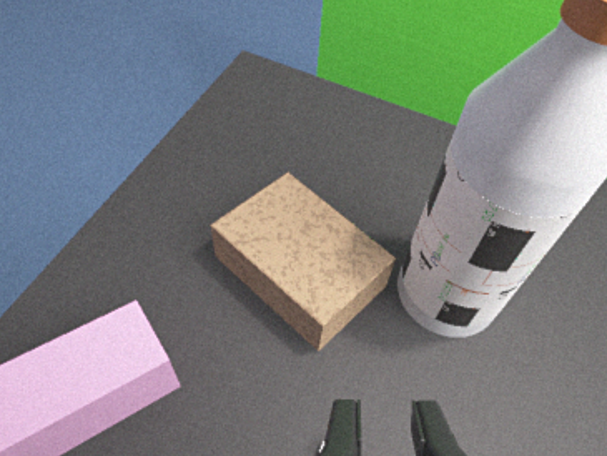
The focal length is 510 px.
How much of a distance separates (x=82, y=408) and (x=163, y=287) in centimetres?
9.3

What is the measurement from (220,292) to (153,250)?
0.05 metres

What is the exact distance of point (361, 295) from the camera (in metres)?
0.29

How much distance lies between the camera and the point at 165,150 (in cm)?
38.3

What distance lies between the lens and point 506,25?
1.854 ft

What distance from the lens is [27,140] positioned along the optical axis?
4.184 ft

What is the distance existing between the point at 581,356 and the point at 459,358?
7.9 centimetres

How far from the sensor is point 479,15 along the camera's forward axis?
0.57 metres

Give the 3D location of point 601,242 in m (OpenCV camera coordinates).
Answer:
(0.219, 0.010, 0.354)

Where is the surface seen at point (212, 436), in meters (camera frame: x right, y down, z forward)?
(-0.047, 0.109, 0.265)

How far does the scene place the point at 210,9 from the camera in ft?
5.43

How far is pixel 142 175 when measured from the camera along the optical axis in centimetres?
36.8

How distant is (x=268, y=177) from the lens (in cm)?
37.4

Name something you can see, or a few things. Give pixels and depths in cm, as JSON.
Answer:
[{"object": "box", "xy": [301, 258], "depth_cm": 29.1}, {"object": "block", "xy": [47, 401], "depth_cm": 23.6}, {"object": "bottle", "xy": [528, 155], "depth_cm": 18.9}]
